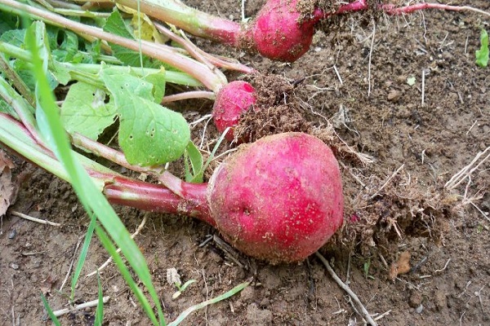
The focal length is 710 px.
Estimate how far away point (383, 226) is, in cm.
33.8
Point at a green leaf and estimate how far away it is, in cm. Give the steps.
Pixel: (85, 182)
Edges: (26, 36), (161, 322)
Size in pixels = √((161 - 26)² + (322 - 36)²) = 316 px
Physical size ≈ 11.2 cm
Distance from the camera = focal length · physical size / size in pixels = 710 · 11.2 / 316 = 25.2 cm
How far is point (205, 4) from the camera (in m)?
0.451
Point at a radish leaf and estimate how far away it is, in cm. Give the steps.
Pixel: (145, 121)
Edges: (109, 68), (171, 160)
Size in pixels = √((171 - 109)² + (160 - 68)²) = 111 px
Physical size ≈ 5.0 cm
Distance from the camera = focal length · physical size / size in pixels = 710 · 5.0 / 111 = 32.0 cm
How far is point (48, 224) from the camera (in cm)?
37.1
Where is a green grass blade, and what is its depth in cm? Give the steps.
Pixel: (82, 253)
Edges: (70, 299), (94, 213)
Size in pixels = √((94 - 70)² + (299 - 213)²) = 89 px
Physical size ≈ 4.0 cm
Distance from the camera = focal length · physical size / size in pixels = 710 · 4.0 / 89 = 31.9 cm
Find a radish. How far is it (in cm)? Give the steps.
Pixel: (256, 196)
Edges: (109, 196), (341, 196)
Size in pixels = 341 - 109 = 232 px
Physical size ≈ 10.5 cm
Distance from the camera = focal length · physical size / size in pixels = 710 · 10.5 / 232 = 32.1 cm
